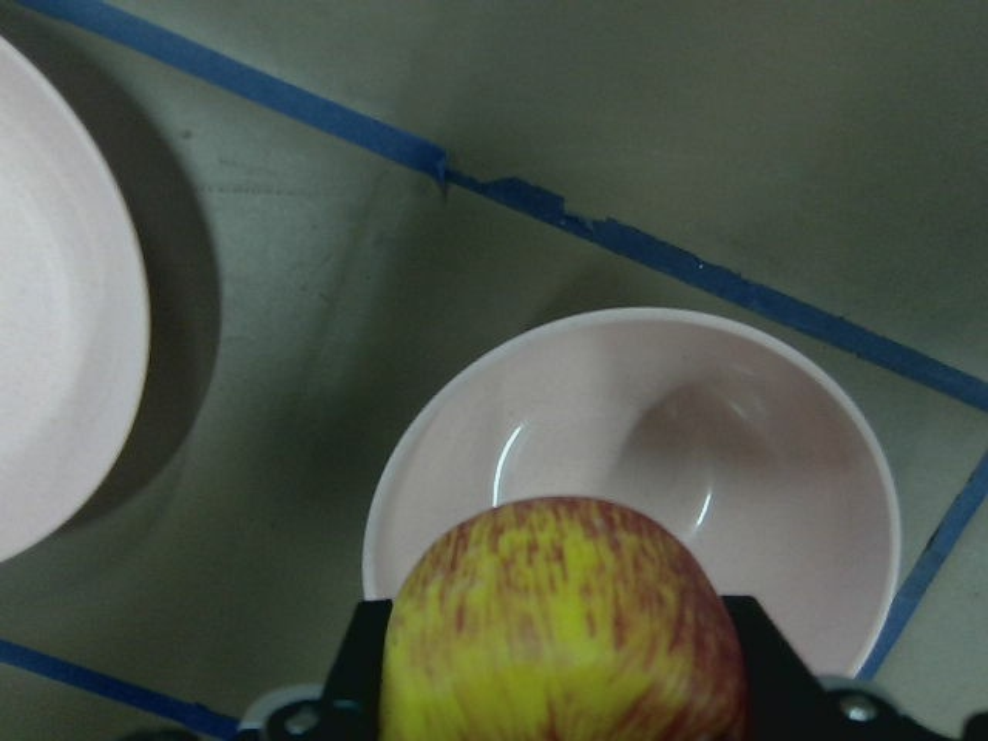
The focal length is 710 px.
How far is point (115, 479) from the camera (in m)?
0.263
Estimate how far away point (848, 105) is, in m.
0.237
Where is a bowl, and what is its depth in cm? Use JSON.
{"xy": [687, 417], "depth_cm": 25.8}
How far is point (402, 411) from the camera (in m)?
0.259
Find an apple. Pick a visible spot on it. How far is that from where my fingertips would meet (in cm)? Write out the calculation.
Where the fingertips would meet: at (553, 629), depth: about 16.0 cm
Apple: at (558, 618), depth: about 11.5 cm
Ahead = object depth - fingertip depth = 11.5 - 16.0 = -4.5 cm
Right of the fingertips: about -0.3 cm
Down from the fingertips: about -1.8 cm
Distance = sqrt(ahead^2 + right^2 + down^2) = sqrt((-4.5)^2 + (-0.3)^2 + (-1.8)^2) = 4.9 cm
